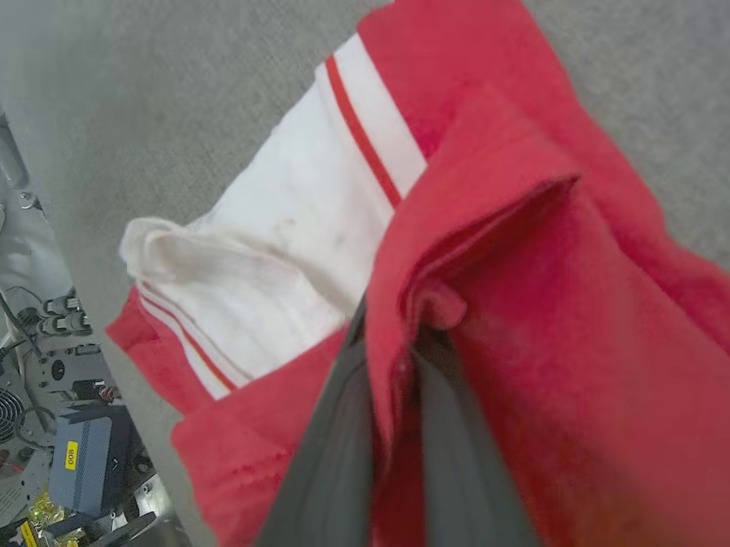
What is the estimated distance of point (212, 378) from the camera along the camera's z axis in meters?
0.142

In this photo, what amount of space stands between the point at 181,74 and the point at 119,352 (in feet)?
0.419

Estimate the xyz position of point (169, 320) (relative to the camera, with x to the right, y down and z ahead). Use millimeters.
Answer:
(-77, 19, 151)

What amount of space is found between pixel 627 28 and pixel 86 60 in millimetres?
240

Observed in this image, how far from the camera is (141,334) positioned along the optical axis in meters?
0.166

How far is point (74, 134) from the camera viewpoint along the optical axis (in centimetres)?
19.3

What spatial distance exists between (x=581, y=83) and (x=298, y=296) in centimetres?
11.2

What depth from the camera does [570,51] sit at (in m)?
0.106

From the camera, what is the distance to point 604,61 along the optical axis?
0.337 ft

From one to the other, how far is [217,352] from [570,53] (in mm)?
154

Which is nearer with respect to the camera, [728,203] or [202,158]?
[728,203]

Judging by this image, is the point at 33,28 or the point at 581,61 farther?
the point at 33,28

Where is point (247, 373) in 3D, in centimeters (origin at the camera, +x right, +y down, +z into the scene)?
(-4.2, 3.5, 13.5)

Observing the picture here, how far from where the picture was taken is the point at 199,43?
16.2 centimetres

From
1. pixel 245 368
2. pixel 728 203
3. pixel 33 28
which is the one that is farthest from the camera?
pixel 33 28

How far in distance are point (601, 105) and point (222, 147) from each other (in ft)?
0.449

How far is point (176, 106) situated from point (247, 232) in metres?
0.073

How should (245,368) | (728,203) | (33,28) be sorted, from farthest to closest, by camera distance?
(33,28) > (245,368) > (728,203)

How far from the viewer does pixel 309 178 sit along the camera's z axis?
0.131m

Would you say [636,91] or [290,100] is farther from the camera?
[290,100]

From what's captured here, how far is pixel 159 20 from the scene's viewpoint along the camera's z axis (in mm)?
172

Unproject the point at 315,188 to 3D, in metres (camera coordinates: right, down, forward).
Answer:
(-0.017, -0.030, 0.130)

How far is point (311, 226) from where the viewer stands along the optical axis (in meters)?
0.131
